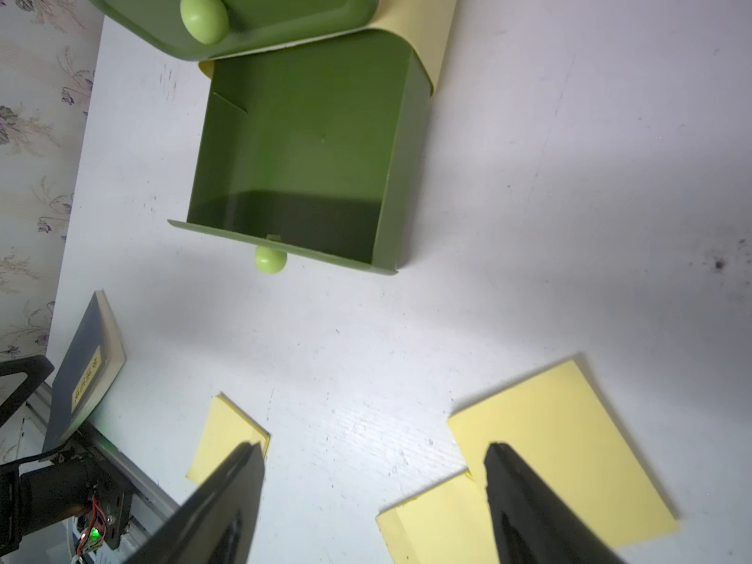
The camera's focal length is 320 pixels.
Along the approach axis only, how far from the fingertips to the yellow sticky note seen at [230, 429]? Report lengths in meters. The yellow sticky note seen at [230, 429]: 0.141 meters.
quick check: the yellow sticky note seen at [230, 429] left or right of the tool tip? Left, judging by the image.
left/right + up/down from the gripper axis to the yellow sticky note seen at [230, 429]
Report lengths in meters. It's 0.127 meters to the left and 0.159 meters down in the gripper's frame.
